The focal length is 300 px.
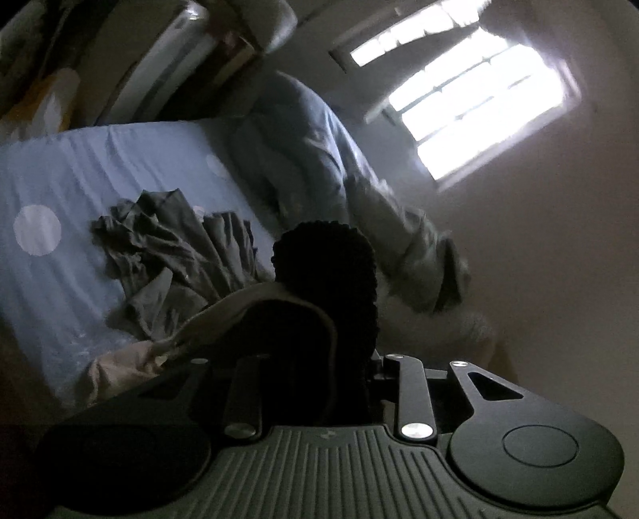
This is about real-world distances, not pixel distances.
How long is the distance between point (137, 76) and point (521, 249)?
6.352ft

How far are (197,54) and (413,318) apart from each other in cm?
124.7

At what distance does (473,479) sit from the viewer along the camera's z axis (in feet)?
0.143

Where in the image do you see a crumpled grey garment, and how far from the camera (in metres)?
(175,251), 0.440 metres

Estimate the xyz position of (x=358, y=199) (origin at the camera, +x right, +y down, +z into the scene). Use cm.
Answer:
(9.8, -23.6, 93.3)

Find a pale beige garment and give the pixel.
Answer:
[229, 308]

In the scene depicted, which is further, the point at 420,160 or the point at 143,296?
the point at 420,160

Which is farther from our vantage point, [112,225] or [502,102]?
[502,102]

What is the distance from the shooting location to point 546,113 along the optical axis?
1139mm

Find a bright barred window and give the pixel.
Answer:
[475, 100]

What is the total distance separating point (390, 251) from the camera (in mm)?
1008

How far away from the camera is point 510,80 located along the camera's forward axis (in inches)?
44.82

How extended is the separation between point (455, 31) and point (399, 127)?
614mm

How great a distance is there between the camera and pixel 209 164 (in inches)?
29.89

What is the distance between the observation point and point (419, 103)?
1294 millimetres

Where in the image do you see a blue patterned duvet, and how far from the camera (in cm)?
[315,147], 86.2 cm

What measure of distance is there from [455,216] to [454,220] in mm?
26

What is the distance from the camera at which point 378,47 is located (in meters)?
1.155

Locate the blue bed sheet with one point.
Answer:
(80, 168)

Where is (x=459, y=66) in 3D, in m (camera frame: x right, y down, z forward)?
(0.675, -1.065, 1.155)

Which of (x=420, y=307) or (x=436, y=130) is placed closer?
(x=420, y=307)

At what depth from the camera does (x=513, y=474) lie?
42 mm
